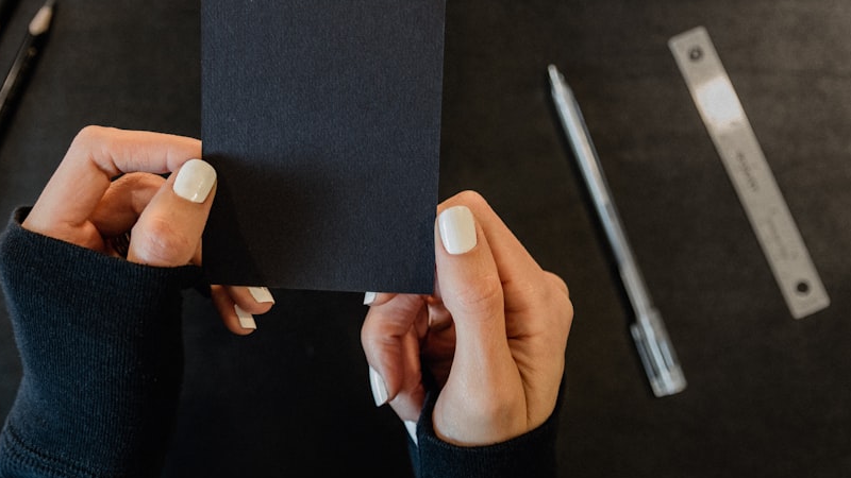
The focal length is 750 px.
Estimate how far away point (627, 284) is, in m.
0.319
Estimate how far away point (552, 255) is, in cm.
32.1
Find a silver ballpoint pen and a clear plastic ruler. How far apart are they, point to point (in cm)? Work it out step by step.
Silver ballpoint pen: pixel (621, 250), depth ≈ 31.9 cm
Clear plastic ruler: pixel (750, 172), depth ≈ 32.7 cm
Offset in the image plane ≈ 6.8 cm
Depth offset = 32.7 − 31.9 = 0.8 cm
Straight-line distance = √(offset in the image plane² + depth offset²) = √(6.8² + 0.8²) = 6.8 cm
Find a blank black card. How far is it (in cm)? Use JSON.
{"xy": [322, 137], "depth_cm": 23.6}
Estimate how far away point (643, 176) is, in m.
0.325
